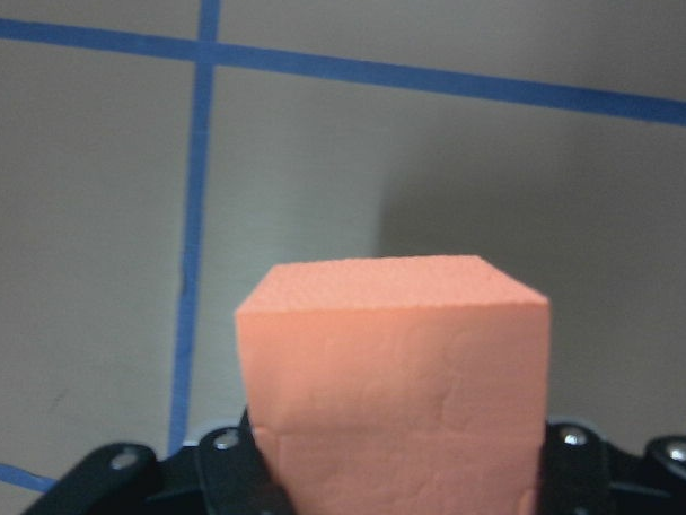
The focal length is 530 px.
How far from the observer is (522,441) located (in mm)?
108

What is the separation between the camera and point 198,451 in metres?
0.106

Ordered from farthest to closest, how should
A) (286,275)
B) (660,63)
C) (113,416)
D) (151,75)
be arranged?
(113,416) > (151,75) > (660,63) > (286,275)

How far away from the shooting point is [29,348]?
28.4cm

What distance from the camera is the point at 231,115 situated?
25.1cm

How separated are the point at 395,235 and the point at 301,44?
97mm

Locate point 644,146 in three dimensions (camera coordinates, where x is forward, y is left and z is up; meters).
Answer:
(0.222, -0.128, 0.047)

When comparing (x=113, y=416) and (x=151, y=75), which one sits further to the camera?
(x=113, y=416)

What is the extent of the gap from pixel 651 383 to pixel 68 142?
11.82 inches

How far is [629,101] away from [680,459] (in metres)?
0.170

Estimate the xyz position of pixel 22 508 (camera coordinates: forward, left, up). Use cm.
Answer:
(29.7, 18.2, -14.2)

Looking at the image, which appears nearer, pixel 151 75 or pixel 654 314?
pixel 654 314

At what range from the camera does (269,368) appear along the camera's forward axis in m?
0.117

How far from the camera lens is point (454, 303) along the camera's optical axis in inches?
4.56

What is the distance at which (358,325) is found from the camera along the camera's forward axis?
4.58 inches

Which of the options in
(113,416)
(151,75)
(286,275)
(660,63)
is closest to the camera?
(286,275)

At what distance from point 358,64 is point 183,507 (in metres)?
0.197

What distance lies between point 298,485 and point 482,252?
172mm

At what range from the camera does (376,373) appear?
0.382ft

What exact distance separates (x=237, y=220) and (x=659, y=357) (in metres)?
0.202

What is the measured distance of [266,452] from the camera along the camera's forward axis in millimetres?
109

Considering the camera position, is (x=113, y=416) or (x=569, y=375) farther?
(x=113, y=416)

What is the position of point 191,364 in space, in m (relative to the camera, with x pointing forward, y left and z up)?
(0.269, 0.077, -0.054)
